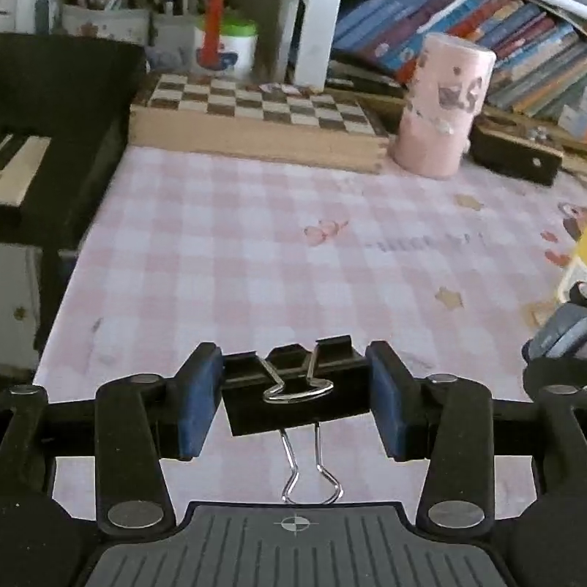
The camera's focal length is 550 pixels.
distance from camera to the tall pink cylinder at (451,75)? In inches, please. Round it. 23
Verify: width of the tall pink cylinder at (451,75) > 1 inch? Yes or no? Yes.
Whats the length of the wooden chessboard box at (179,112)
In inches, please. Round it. 11
